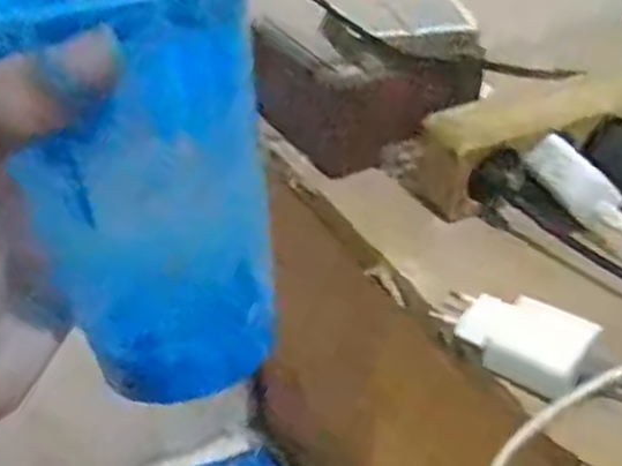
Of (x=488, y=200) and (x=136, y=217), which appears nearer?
(x=136, y=217)

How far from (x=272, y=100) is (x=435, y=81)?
10.7 centimetres

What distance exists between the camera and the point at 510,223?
494 mm

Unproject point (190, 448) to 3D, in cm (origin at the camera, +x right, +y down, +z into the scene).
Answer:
(-11.3, 20.3, 78.0)

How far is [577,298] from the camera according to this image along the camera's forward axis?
50.7 cm

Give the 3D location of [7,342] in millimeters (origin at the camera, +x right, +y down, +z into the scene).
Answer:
(-88, 31, 241)

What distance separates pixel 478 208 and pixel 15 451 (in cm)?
50.0

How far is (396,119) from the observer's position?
53.7cm

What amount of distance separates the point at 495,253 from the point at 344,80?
150mm

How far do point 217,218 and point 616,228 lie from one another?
315 millimetres

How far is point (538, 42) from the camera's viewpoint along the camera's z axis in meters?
0.73

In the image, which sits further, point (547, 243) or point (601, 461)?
point (547, 243)

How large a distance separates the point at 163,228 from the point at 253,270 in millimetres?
30

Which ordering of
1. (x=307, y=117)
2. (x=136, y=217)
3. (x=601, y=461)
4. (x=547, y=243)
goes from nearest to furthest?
1. (x=136, y=217)
2. (x=601, y=461)
3. (x=547, y=243)
4. (x=307, y=117)

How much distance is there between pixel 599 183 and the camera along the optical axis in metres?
0.47

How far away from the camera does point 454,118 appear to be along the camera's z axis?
48.2cm

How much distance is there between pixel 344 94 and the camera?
0.53m

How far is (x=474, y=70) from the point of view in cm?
53.8

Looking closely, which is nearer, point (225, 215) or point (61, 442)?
point (225, 215)

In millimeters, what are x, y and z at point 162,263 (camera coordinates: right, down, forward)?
(-39, 8, 219)

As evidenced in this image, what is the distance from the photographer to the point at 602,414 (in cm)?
36.9

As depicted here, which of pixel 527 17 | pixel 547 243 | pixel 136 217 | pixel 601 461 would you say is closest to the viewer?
pixel 136 217

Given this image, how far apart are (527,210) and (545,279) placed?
2.21 inches
